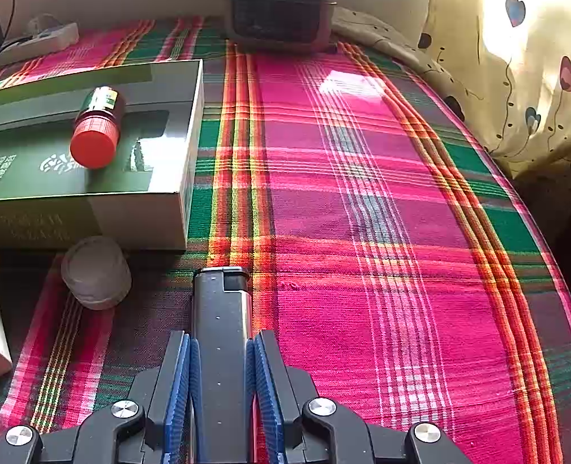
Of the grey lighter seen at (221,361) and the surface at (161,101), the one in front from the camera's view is the grey lighter seen at (221,361).
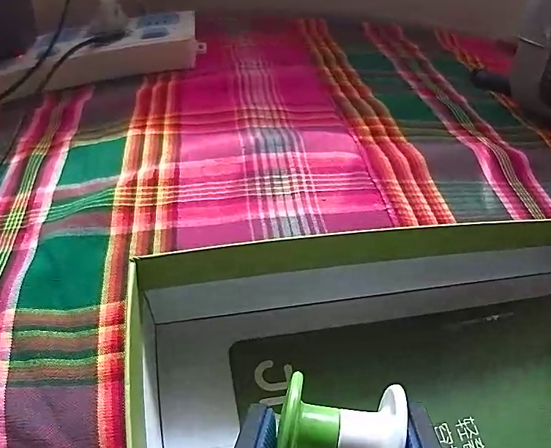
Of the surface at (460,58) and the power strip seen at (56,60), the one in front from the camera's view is the power strip seen at (56,60).
